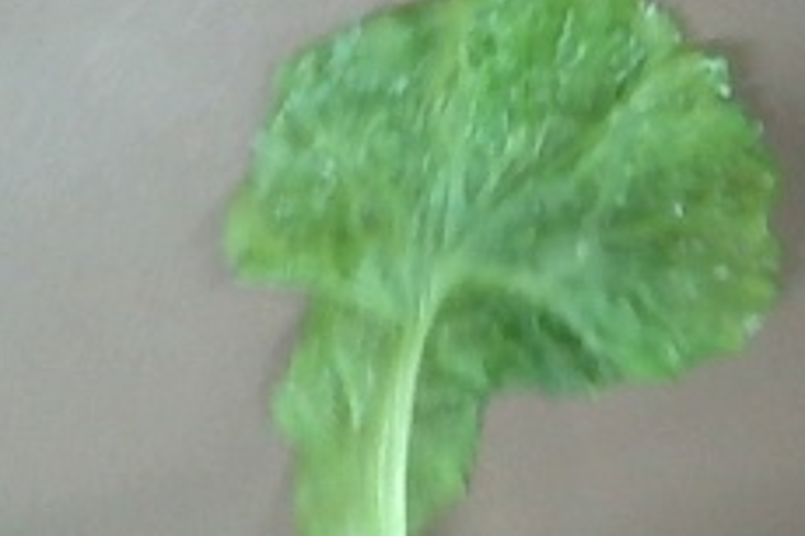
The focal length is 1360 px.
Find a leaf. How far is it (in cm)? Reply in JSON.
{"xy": [512, 187], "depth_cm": 32.4}
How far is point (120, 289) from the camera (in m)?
0.339
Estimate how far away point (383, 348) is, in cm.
33.0
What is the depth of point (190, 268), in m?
0.339
